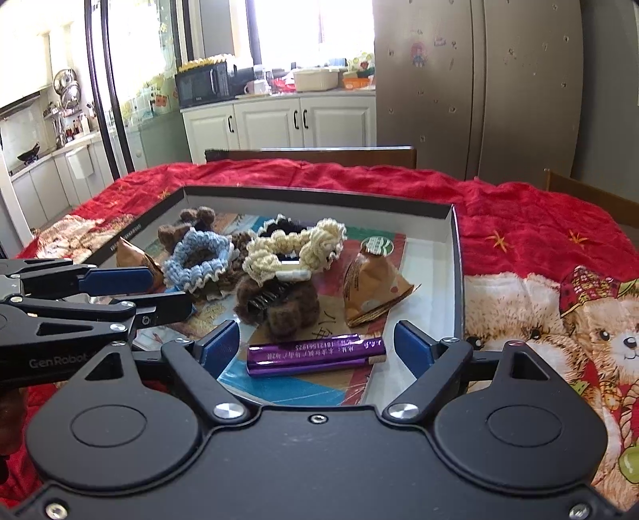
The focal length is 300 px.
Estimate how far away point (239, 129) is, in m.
1.719
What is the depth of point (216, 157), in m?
0.609
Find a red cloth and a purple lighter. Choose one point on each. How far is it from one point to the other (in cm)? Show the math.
Red cloth: pixel (518, 228), depth: about 27.5 cm
Purple lighter: pixel (289, 358), depth: about 16.2 cm
Offset across the image: about 25.3 cm
Depth offset = 27.5 - 16.2 = 11.3 cm
Straight-line distance = sqrt(offset across the image^2 + depth offset^2) = sqrt(25.3^2 + 11.3^2) = 27.7 cm
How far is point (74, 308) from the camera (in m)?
0.100
